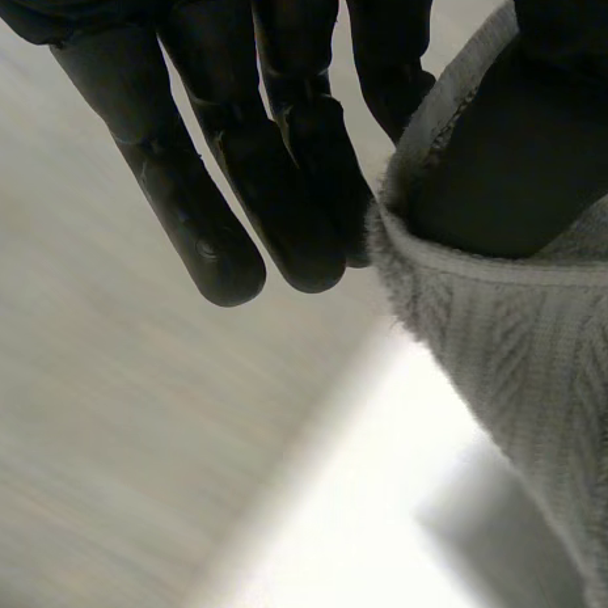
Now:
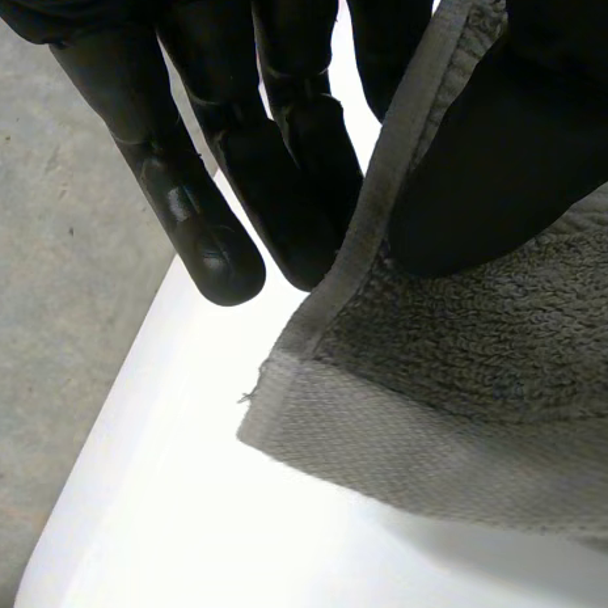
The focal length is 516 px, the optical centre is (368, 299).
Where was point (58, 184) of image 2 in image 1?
[289, 316]
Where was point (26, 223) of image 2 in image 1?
[259, 346]
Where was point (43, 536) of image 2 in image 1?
out of view
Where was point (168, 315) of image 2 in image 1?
[359, 451]
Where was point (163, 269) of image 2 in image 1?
[356, 398]
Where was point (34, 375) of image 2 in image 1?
[236, 478]
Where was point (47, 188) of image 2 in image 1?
[280, 318]
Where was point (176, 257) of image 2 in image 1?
[369, 390]
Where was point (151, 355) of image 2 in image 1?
[338, 488]
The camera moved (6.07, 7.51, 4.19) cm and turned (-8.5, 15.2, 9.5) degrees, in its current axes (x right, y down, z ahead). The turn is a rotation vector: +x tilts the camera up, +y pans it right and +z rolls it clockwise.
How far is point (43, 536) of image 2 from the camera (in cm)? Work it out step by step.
Match in image 1: out of view, so can't triangulate
Estimated depth ≈ 50.0 cm
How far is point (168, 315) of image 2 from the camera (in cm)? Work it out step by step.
Match in image 1: (359, 451)
Lens distortion: small
Corrected for the turn = (359, 451) rotated by (8.5, -15.2, -9.5) degrees = (241, 385)
Parallax in x = 241 − 168 = 73 px
Pixels from centre = 241 − 368 = -127 px
Depth = (focal length × move right − pixels from centre × move ahead) ÷ parallax = (516 × 6.07 − (-127) × 4.19) ÷ 73 = (3132.12 − (-532.13)) ÷ 73 = 3664.25 ÷ 73 = 50.2 cm
